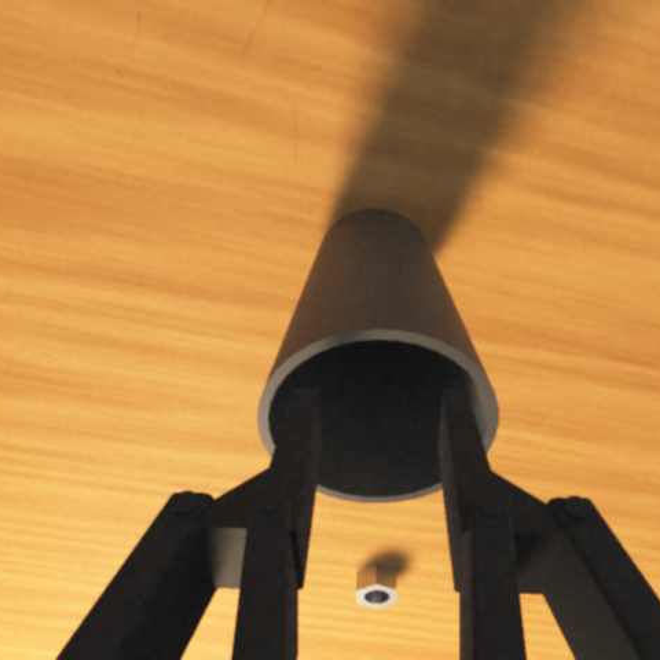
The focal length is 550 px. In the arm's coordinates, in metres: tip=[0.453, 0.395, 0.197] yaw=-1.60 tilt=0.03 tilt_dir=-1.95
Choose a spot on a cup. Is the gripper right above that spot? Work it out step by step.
Cup: pixel (377, 378)
Where the gripper would land: (374, 234)
Gap right in the picture ≈ 0.000 m
Gap up in the picture ≈ -0.038 m
Picture right, in the arm's axes = (cos(yaw), sin(yaw)) = (cos(-1.60), sin(-1.60)) = (-0.029, -1.000)
Picture up, in the arm's axes = (-sin(yaw), cos(yaw)) = (1.000, -0.029)
Move = gap right × picture right + gap up × picture up = 0.000 × (-0.029, -1.000) + (-0.038) × (1.000, -0.029) = (-0.038, 0.001) m
New position = tip + move = (0.453, 0.395) + (-0.038, 0.001) = (0.415, 0.396) m
Distance to move = √((-0.038)² + 0.001²) = 0.038 m
Lined up (within 0.02 m)? 0.038 ≥ 0.02, so no
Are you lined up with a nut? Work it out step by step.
Nut: pixel (376, 580)
Where the gripper would land: (374, 234)
Gap right in the picture ≈ 0.000 m
Gap up in the picture ≈ -0.233 m
Picture right, in the arm's axes = (cos(yaw), sin(yaw)) = (cos(-1.60), sin(-1.60)) = (-0.029, -1.000)
Picture up, in the arm's axes = (-sin(yaw), cos(yaw)) = (1.000, -0.029)
Move = gap right × picture right + gap up × picture up = 0.000 × (-0.029, -1.000) + (-0.233) × (1.000, -0.029) = (-0.233, 0.007) m
New position = tip + move = (0.453, 0.395) + (-0.233, 0.007) = (0.220, 0.402) m
Distance to move = √((-0.233)² + 0.007²) = 0.233 m
Lined up (within 0.02 m)? 0.233 ≥ 0.02, so no
